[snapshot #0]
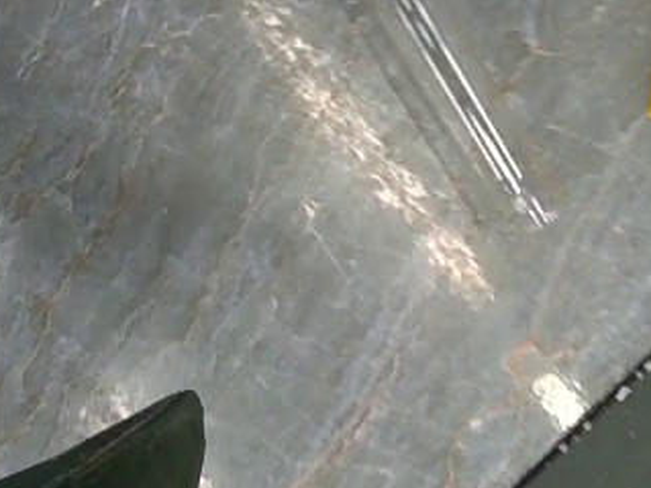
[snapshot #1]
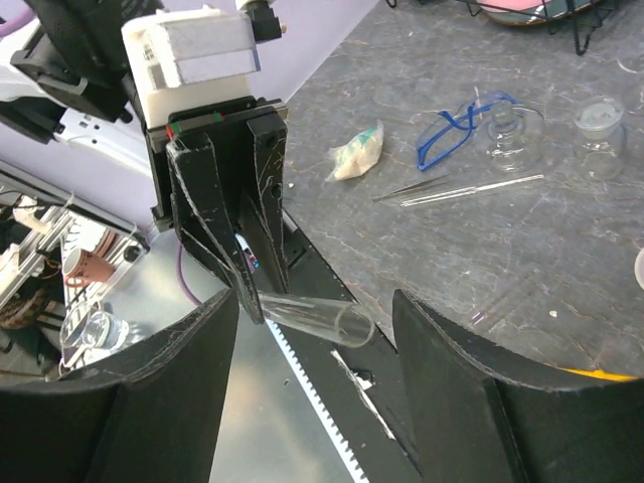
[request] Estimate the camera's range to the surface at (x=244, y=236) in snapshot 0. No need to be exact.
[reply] The z-distance from the camera to the surface at (x=244, y=236) in snapshot 0 is 226 millimeters.
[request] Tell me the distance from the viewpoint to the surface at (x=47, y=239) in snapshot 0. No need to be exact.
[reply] From the lens, the surface at (x=47, y=239) in snapshot 0 is about 213 millimeters away.
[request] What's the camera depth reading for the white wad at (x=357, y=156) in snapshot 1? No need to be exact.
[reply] From where the picture was taken, the white wad at (x=357, y=156) in snapshot 1 is about 589 millimeters away.
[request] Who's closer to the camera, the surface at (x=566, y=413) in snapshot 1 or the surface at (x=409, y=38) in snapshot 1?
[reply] Comparing how far the surface at (x=566, y=413) in snapshot 1 and the surface at (x=409, y=38) in snapshot 1 are from the camera, the nearer is the surface at (x=566, y=413) in snapshot 1.
